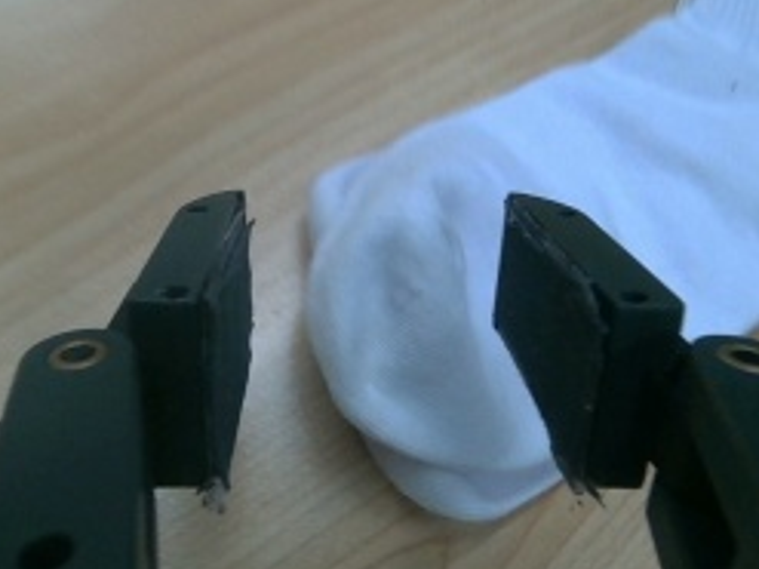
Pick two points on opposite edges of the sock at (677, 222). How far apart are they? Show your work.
Physical span: about 8.4 cm
Opposite edges: (574, 67), (748, 328)
Span in pixels = sqrt((748 - 574)^2 + (328 - 67)^2) = 314 px
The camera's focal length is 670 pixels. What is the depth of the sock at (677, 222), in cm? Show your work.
Depth = focal length * physical span / span in pixels = 670 * 8.4 / 314 = 17.9 cm
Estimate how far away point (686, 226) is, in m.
0.170
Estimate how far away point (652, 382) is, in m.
0.076
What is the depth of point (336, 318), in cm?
12.3
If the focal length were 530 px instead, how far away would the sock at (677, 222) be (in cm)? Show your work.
Depth = focal length * physical span / span in pixels = 530 * 8.4 / 314 = 14.2 cm
